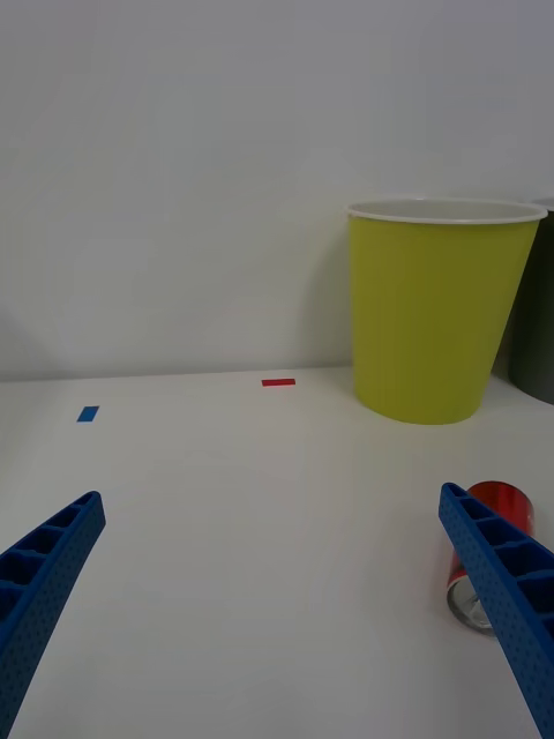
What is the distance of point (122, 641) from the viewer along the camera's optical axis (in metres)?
0.287

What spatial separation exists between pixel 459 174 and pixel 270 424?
15.37 inches

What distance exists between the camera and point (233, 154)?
1.754 ft

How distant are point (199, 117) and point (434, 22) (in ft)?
0.913

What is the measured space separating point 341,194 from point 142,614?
0.496 metres

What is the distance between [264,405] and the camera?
0.570 meters

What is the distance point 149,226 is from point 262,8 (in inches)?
10.43

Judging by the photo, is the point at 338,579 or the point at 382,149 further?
the point at 382,149

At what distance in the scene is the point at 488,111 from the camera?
535mm

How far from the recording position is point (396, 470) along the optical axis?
451mm

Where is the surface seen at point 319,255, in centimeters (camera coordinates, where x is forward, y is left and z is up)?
(59.8, -5.8, 15.3)

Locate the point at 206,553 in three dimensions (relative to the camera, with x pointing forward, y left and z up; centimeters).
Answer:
(35.6, 5.5, -14.3)

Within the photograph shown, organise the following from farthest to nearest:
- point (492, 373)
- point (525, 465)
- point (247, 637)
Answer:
1. point (492, 373)
2. point (525, 465)
3. point (247, 637)

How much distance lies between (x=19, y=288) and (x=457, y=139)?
0.586 meters

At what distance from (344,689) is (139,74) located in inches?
23.29

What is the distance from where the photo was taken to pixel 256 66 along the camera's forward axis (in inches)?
19.55

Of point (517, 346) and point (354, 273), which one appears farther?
point (517, 346)

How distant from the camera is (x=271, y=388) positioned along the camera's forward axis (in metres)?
0.610

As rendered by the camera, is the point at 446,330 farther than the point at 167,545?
Yes

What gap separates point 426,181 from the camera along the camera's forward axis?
56.6cm

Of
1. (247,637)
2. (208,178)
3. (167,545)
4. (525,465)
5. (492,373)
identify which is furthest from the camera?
(492,373)

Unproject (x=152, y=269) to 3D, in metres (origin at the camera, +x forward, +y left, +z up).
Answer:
(0.591, 0.160, 0.133)

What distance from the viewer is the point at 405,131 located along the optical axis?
538mm
